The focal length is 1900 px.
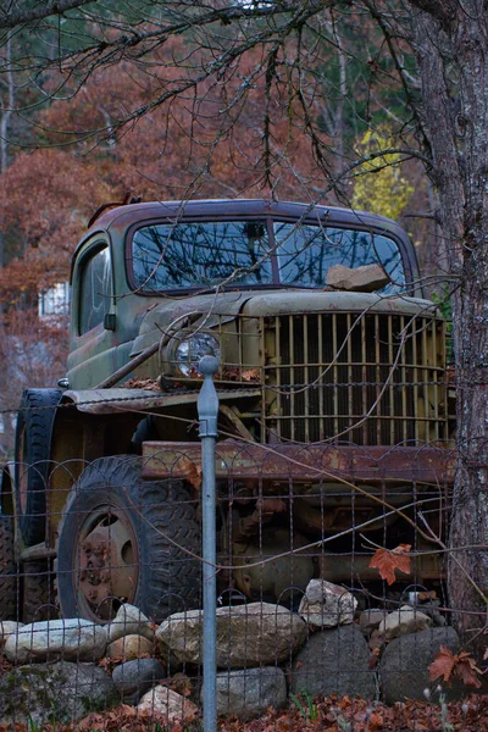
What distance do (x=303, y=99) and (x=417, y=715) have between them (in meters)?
4.24

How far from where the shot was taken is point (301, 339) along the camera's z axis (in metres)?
9.79

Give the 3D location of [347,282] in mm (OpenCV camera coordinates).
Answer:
(568, -460, 10461)

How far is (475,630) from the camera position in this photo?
25.9 ft

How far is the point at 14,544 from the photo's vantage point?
42.1 ft

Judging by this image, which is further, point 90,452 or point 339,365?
point 90,452

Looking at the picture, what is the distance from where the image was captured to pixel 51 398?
40.0 ft

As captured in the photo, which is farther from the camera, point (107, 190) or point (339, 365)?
point (107, 190)

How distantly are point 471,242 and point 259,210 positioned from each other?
411 centimetres

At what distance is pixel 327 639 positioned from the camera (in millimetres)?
8411

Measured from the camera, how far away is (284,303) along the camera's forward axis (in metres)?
9.83

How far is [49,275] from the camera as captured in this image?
37.0 m

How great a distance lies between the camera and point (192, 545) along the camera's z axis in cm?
921

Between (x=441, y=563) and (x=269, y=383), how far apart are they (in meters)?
1.27

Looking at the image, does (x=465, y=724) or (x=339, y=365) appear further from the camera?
(x=339, y=365)

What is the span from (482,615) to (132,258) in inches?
195

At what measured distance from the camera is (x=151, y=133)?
119ft

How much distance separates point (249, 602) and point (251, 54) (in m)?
25.6

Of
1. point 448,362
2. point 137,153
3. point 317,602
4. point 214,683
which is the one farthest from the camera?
point 137,153

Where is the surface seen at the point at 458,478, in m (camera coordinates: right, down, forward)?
(0.94, 0.50, 8.37)

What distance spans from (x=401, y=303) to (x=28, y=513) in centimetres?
354

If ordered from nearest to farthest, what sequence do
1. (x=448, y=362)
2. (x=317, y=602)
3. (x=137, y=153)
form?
1. (x=317, y=602)
2. (x=448, y=362)
3. (x=137, y=153)

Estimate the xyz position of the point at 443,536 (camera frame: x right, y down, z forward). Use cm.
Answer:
(106, 91, 1012)
